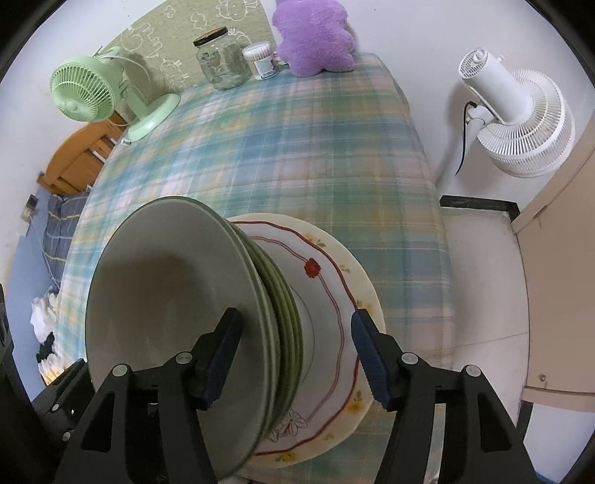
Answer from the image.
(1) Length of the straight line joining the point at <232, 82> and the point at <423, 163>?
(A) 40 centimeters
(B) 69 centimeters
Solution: A
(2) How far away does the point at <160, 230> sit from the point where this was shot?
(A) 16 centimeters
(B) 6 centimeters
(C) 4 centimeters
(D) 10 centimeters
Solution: D
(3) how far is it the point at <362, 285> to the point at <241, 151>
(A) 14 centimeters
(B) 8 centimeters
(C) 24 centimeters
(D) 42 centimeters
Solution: C
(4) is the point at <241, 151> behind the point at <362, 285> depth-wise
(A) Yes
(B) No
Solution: A
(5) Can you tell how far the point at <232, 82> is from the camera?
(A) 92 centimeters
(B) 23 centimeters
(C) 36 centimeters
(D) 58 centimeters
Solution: C
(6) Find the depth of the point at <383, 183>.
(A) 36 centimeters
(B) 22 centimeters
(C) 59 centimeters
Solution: B
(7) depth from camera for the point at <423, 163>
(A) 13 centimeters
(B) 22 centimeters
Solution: B
